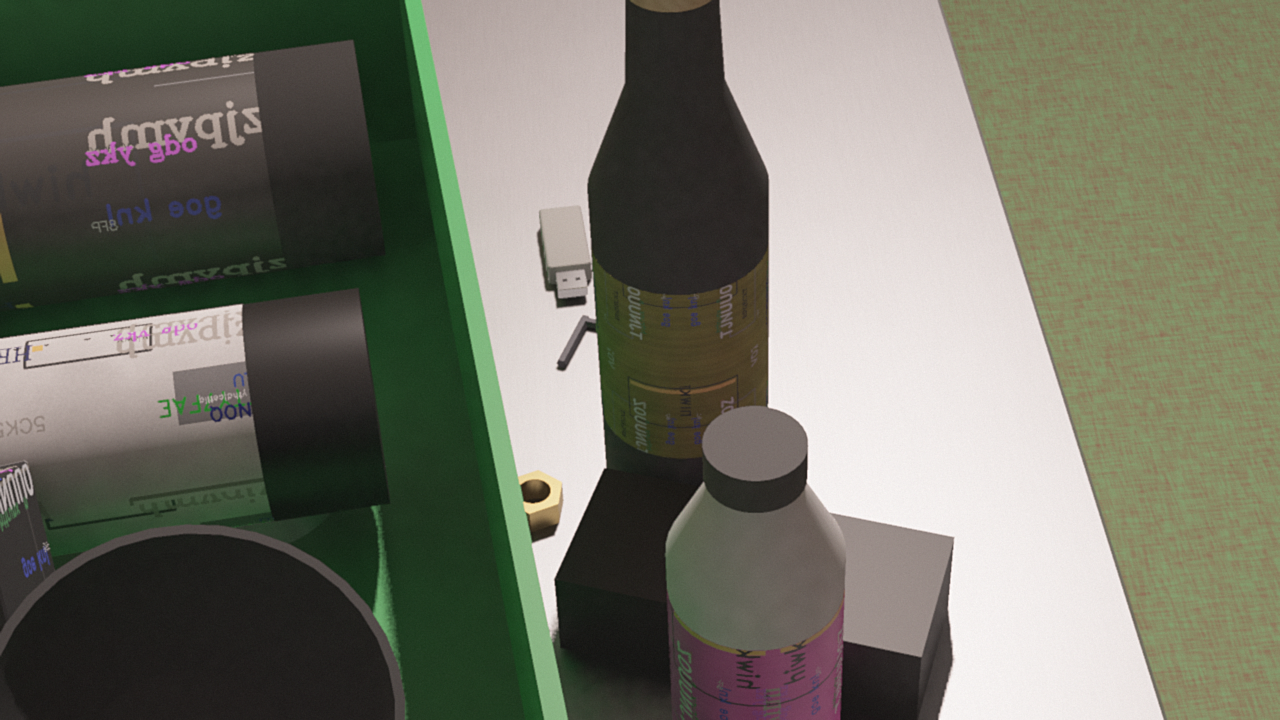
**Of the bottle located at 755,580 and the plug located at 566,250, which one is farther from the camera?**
The plug is more distant.

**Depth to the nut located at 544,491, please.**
I'd say 79.8 centimetres.

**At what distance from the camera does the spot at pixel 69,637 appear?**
That's 65.3 centimetres.

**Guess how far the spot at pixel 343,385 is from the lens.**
Approximately 72.0 centimetres.

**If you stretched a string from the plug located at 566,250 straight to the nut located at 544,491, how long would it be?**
approx 13.2 centimetres

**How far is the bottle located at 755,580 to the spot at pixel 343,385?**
That's roughly 17.4 centimetres.

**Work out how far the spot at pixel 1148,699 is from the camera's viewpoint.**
Maybe 72.3 centimetres.

